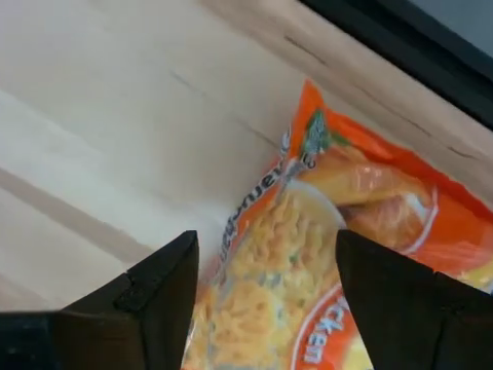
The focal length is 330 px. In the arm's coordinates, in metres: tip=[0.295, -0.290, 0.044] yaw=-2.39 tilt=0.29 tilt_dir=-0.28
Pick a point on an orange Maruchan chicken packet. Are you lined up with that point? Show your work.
Orange Maruchan chicken packet: at (292, 252)
Spot straight below the gripper: (271, 234)
Error right in the image ≈ 0.008 m
Error up in the image ≈ -0.006 m
Image right, in the arm's axes = (cos(yaw), sin(yaw)) = (cos(-2.39), sin(-2.39)) = (-0.731, -0.683)
Image up, in the arm's axes = (-sin(yaw), cos(yaw)) = (0.683, -0.731)
Move = error right × image right + error up × image up = 0.008 × (-0.731, -0.683) + (-0.006) × (0.683, -0.731) = (-0.010, -0.001) m
New position = tip + move = (0.295, -0.290) + (-0.010, -0.001) = (0.285, -0.291) m
Distance to move = √((-0.010)² + (-0.001)²) = 0.010 m
Lined up (within 0.02 m)? 0.010 < 0.02, so yes
